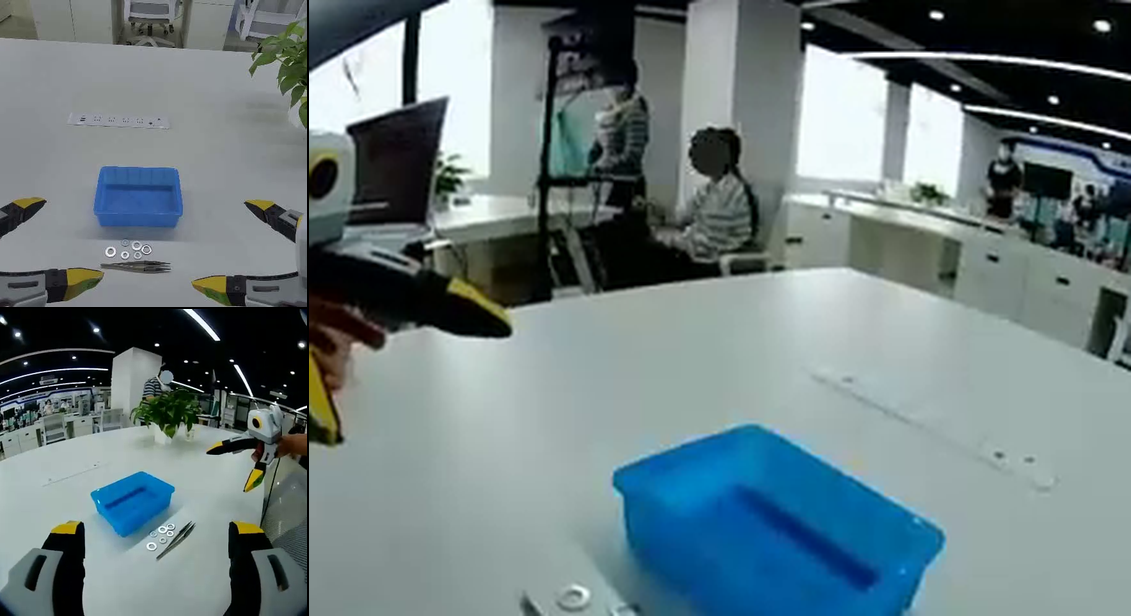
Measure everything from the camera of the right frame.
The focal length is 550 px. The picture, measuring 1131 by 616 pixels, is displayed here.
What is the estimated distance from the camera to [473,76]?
3.773 m

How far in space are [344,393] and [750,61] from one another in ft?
13.787

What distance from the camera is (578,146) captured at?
1985 mm

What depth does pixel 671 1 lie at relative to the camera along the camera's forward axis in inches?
169.39

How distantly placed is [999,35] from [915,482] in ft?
17.415

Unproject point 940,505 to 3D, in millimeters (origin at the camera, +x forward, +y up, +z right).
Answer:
(388, -148, 175)

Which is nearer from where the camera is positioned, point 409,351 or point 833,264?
point 409,351

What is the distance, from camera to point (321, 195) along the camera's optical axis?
19.8cm

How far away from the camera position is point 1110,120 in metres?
4.954

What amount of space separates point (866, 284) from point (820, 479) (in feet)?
2.954

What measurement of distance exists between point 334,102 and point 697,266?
10.209 ft

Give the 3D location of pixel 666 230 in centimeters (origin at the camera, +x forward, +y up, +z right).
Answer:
(244.7, 35.5, -23.5)

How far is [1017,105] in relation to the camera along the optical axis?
18.654 ft

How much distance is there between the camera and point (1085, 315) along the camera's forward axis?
7.054 ft

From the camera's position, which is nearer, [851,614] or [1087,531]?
[851,614]

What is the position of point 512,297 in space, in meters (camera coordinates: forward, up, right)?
(2.816, 0.093, -1.098)

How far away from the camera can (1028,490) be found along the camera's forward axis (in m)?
0.416

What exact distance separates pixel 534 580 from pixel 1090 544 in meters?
0.418

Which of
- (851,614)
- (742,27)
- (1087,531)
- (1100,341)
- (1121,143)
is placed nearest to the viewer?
(851,614)

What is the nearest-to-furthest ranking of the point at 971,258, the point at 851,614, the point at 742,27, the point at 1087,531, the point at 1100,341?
the point at 851,614 < the point at 1087,531 < the point at 1100,341 < the point at 971,258 < the point at 742,27

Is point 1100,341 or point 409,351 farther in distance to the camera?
point 1100,341

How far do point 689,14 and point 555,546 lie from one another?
483.8 cm

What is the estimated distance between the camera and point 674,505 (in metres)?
0.347
